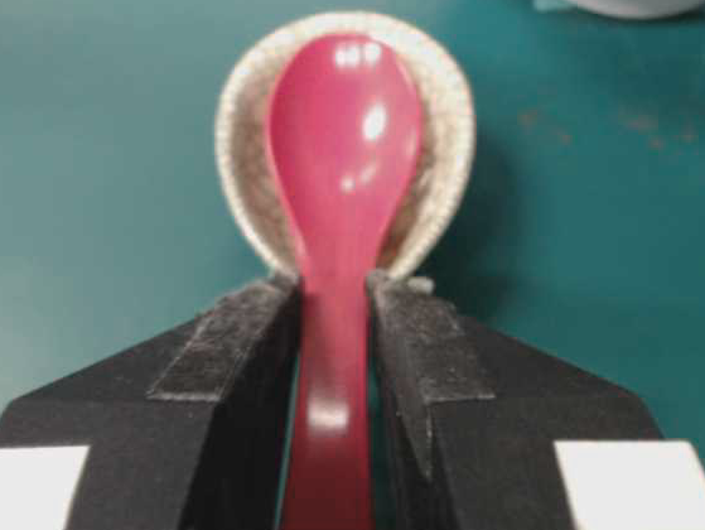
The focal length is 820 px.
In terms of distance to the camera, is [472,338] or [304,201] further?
[304,201]

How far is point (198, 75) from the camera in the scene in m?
0.249

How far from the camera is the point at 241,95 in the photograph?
0.200 m

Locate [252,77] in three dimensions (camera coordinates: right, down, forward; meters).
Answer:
(-0.025, -0.047, 0.204)

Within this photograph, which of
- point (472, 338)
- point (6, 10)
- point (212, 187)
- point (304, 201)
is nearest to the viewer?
point (472, 338)

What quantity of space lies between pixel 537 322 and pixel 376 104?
0.066 meters

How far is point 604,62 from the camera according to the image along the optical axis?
0.250m

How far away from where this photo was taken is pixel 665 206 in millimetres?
218

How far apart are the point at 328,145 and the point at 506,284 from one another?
5.6 centimetres

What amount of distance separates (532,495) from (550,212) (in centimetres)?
15.0

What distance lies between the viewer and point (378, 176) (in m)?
0.191

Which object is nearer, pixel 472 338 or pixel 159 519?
pixel 159 519

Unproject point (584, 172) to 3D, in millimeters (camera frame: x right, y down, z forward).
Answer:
(64, -25, 225)

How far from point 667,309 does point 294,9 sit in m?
0.149

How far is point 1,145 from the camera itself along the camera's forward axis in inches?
9.22

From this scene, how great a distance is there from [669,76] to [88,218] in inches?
6.81

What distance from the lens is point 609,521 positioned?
0.076 m

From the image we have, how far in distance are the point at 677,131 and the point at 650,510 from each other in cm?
18.0

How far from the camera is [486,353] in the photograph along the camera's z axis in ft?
0.341

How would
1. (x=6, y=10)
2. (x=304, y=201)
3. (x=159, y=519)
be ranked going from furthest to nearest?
(x=6, y=10) → (x=304, y=201) → (x=159, y=519)

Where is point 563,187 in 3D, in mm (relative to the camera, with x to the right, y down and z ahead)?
(57, -21, 222)

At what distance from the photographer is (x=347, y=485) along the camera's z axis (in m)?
0.137

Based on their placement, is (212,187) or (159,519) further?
(212,187)
